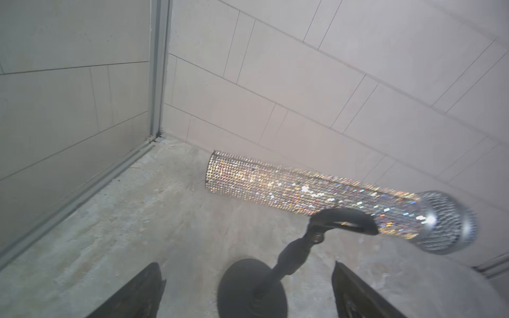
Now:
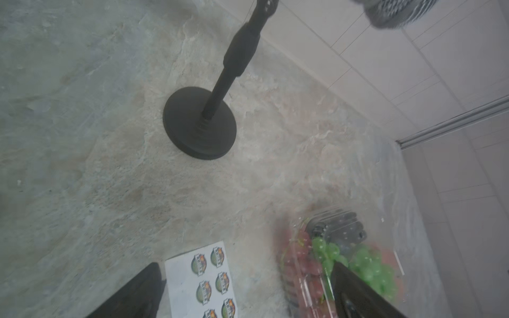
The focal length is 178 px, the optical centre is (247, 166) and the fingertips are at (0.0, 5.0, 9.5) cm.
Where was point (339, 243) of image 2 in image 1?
out of view
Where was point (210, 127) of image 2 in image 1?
[262, 306]
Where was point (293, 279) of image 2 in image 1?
out of view
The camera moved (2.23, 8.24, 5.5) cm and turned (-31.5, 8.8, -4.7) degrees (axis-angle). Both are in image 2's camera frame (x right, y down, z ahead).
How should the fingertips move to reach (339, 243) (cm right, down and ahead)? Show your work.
In image 1: out of view, so can't triangulate
Depth: about 26.2 cm
Right of the camera: about 13.7 cm
Down from the camera: about 10.7 cm
From the fingertips = (right, down, depth) - fingertips = (13.7, 10.7, 26.2) - (0.0, 5.0, 9.5) = (13.7, 5.7, 16.7) cm
Is that point where the fingertips would close? no
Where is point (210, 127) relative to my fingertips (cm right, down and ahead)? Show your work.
In image 1: (262, 306)
Lens distortion: small, but non-square pixels can throw off triangulation
Depth: about 26.8 cm
Right of the camera: about -5.5 cm
Down from the camera: about -5.6 cm
From the fingertips = (right, down, depth) - fingertips = (-5.5, -5.6, 26.8) - (0.0, 5.0, 9.5) = (-5.5, -10.6, 17.3) cm
Is that point where the fingertips would close? no
